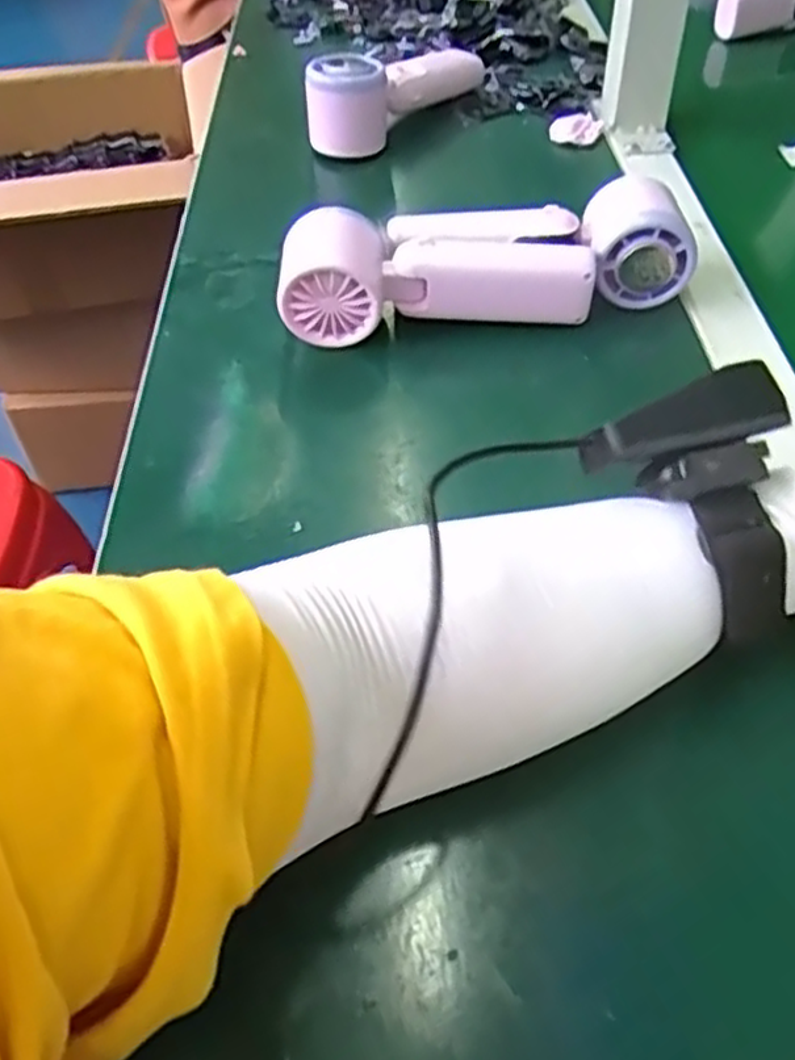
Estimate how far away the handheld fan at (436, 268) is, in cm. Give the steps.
Opposite edges: (277, 276), (596, 276)
Real size ≈ 17.5 cm
Size in the image = 596 - 277 = 319 px
Focal length ≈ 870 px
Depth = focal length × real size / size in the image = 870 × 17.5 / 319 = 47.7 cm
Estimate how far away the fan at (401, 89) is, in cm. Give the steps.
Opposite edges: (304, 88), (483, 82)
Real size ≈ 13.2 cm
Size in the image = √((483 - 304)² + (88 - 82)²) = 179 px
Depth = focal length × real size / size in the image = 870 × 13.2 / 179 = 64.2 cm
